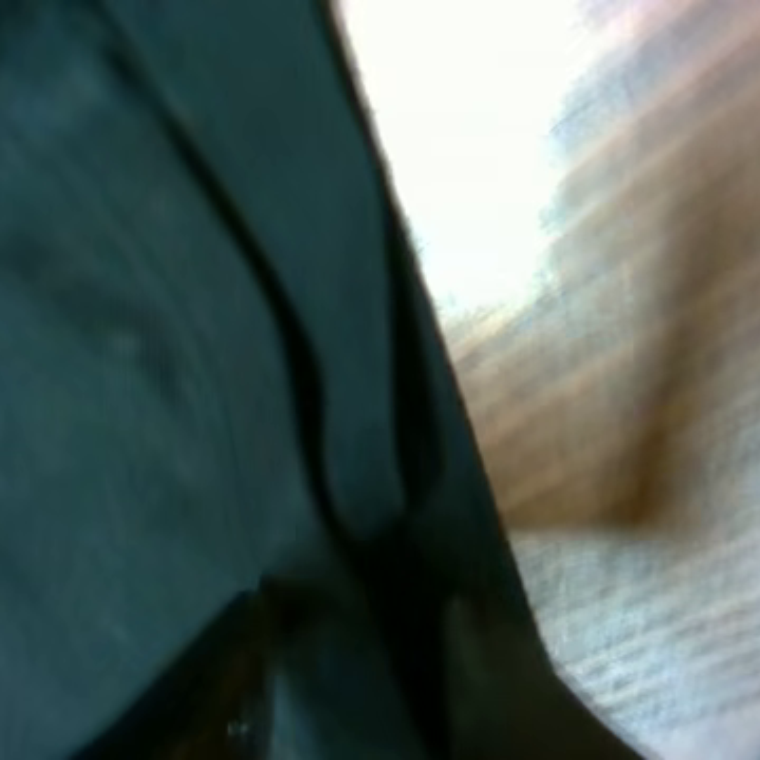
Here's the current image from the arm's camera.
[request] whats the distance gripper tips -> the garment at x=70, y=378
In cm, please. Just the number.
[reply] 7.9
